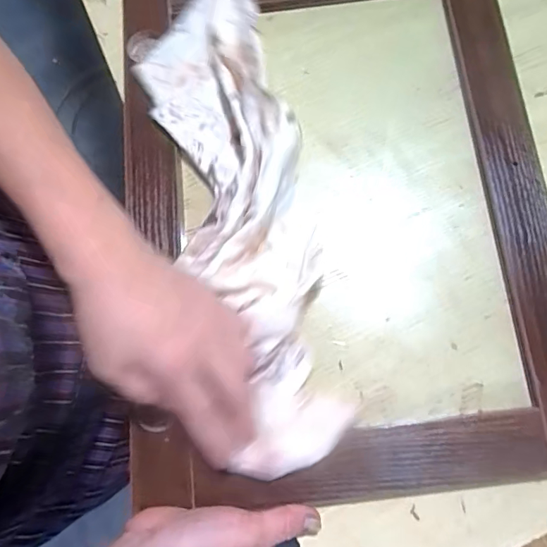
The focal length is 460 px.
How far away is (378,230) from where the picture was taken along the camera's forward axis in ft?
1.267

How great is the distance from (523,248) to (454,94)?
15.1 centimetres

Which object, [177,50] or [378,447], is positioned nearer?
[378,447]

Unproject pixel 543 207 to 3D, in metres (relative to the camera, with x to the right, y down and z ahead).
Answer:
(0.218, -0.053, 0.355)

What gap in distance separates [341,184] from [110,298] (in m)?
0.207

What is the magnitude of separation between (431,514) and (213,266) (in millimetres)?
240

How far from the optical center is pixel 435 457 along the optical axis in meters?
0.335

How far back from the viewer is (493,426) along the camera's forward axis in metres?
0.334

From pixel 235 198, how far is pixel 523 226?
229mm

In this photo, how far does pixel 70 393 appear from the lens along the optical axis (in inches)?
14.33

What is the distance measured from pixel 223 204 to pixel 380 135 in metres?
0.155

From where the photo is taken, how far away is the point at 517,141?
36.0 centimetres

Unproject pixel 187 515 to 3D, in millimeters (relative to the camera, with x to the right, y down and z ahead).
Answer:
(-56, 158, 323)

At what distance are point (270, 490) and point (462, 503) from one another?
140 mm

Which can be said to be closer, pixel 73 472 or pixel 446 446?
pixel 446 446

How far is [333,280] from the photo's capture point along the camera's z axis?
0.381m

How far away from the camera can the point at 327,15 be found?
428 millimetres

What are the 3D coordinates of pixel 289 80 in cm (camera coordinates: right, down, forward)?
(1.5, -17.7, 41.3)

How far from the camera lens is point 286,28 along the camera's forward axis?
0.430 meters

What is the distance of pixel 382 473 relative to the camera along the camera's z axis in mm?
336

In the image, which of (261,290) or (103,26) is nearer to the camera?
(261,290)
